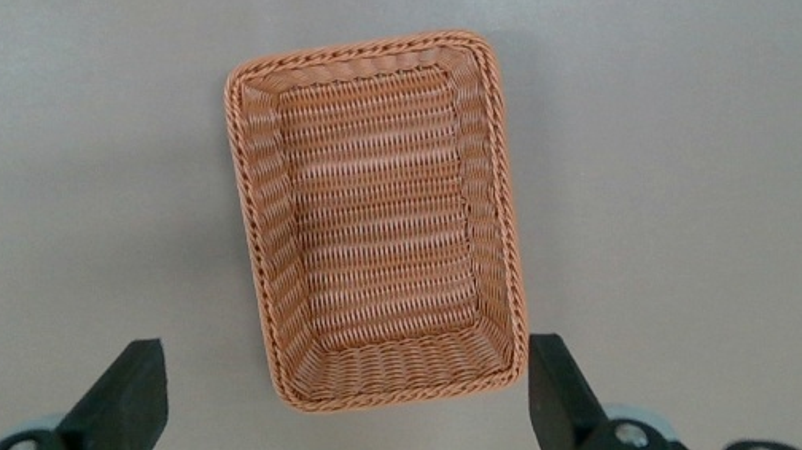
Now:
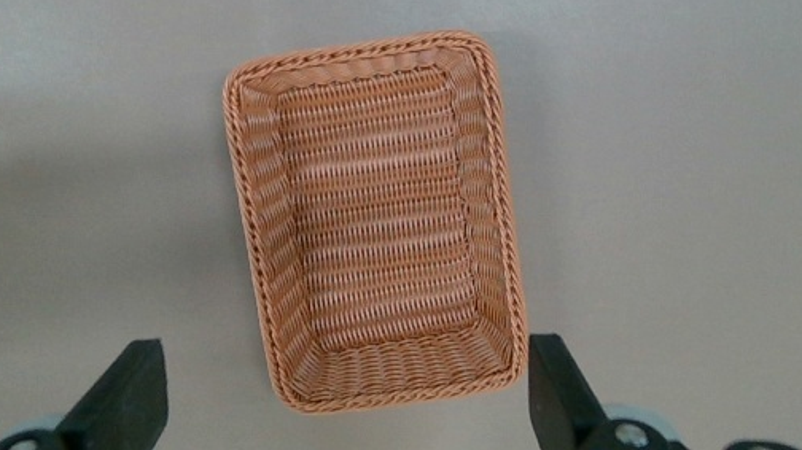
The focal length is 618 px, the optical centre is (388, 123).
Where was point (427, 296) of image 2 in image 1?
[428, 295]
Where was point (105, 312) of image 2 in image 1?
[106, 311]
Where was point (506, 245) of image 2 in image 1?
[507, 245]
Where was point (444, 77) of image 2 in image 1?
[446, 76]
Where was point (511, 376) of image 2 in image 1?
[512, 375]
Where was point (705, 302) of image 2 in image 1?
[706, 302]
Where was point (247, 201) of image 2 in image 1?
[248, 200]
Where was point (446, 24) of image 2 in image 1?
[447, 24]
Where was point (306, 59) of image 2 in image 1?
[307, 58]
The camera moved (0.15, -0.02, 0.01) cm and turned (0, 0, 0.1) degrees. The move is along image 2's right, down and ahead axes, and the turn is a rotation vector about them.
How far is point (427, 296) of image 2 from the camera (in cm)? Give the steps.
Same point in image 1: (428, 295)
Lens distortion: small
Corrected for the turn = (428, 295) rotated by (0, 0, -0.1) degrees = (428, 295)
Shift in x = 428 - 427 = 1 px, too small to triangulate
Estimated depth ≈ 62.6 cm
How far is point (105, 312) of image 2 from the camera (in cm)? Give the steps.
Same point in image 1: (106, 311)
Lens distortion: small
Corrected for the turn = (106, 311) rotated by (0, 0, -0.1) degrees = (106, 311)
Shift in x = 106 - 105 = 1 px, too small to triangulate
Estimated depth ≈ 63.4 cm
